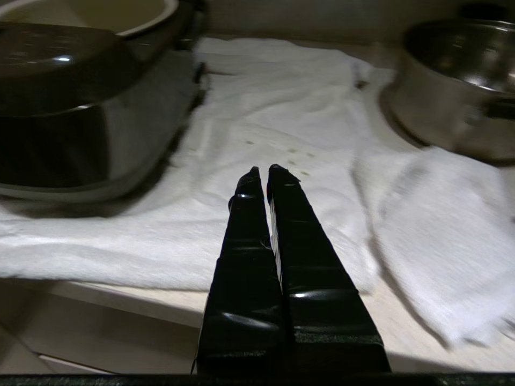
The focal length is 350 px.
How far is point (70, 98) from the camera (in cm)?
28.6
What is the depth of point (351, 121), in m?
0.536
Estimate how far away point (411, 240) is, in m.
0.336
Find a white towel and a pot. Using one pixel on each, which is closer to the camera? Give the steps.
White towel: at (470, 275), depth ≈ 31.0 cm
Pot: at (485, 95), depth ≈ 40.5 cm
Compare the depths: 31.0 < 40.5
Closer to the camera: white towel
